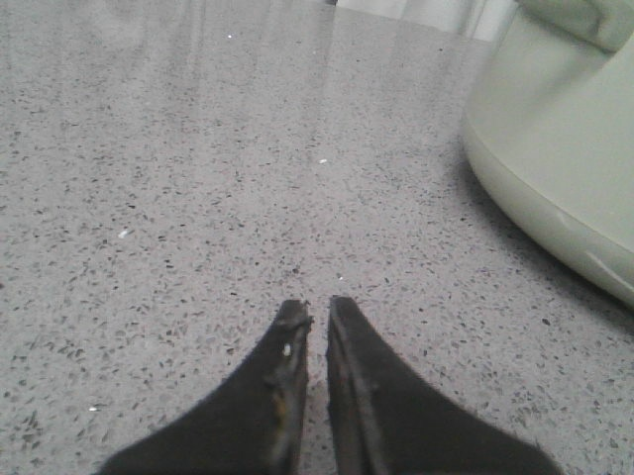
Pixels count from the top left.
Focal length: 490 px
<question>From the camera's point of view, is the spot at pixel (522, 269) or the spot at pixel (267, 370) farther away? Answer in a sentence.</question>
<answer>The farther one is the spot at pixel (522, 269).</answer>
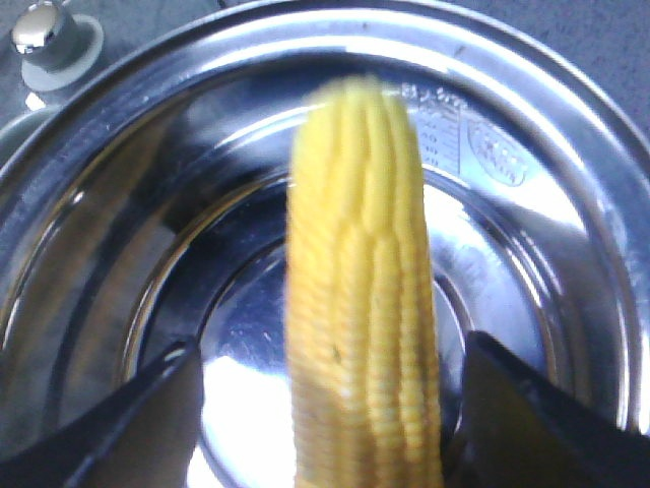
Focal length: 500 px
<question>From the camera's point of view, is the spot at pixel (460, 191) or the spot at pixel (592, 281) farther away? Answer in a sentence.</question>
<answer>The farther one is the spot at pixel (460, 191).</answer>
